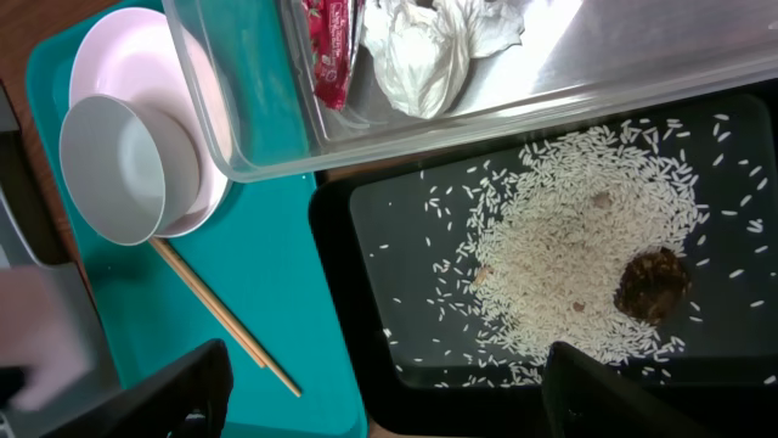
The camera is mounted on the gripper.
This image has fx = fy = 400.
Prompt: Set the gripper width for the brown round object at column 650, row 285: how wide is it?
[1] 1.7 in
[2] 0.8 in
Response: 1

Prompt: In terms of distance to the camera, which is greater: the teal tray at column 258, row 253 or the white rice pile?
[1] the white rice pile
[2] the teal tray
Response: 2

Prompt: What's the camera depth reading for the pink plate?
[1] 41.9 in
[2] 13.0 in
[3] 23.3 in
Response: 2

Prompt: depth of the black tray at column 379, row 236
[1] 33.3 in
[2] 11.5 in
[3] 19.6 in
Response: 2

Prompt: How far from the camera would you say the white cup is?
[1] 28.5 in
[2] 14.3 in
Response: 2

